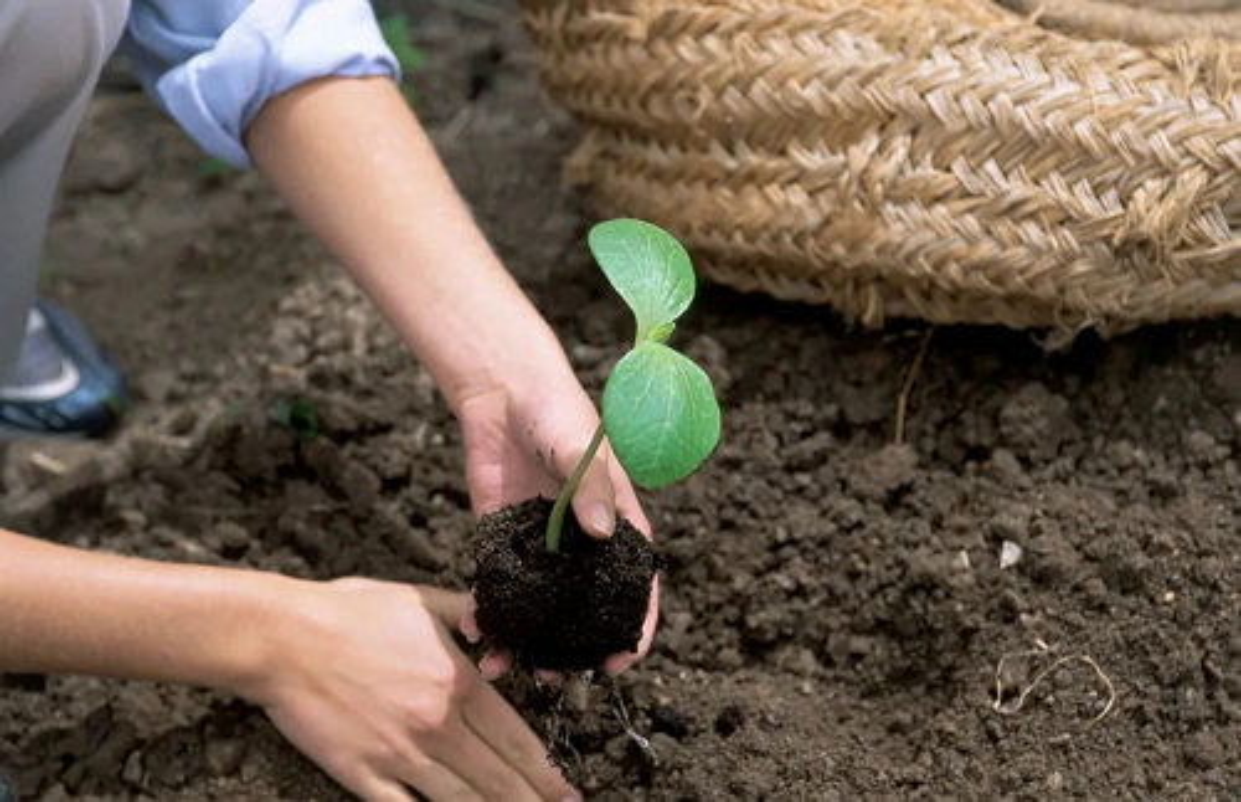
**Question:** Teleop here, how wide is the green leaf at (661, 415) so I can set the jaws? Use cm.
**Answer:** 4.9 cm

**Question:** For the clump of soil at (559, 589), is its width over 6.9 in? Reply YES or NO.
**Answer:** NO

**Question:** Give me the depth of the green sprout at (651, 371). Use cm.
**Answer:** 87.4 cm

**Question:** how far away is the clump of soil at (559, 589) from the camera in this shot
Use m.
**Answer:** 0.996 m

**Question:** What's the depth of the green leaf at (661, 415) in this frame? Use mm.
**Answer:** 869 mm

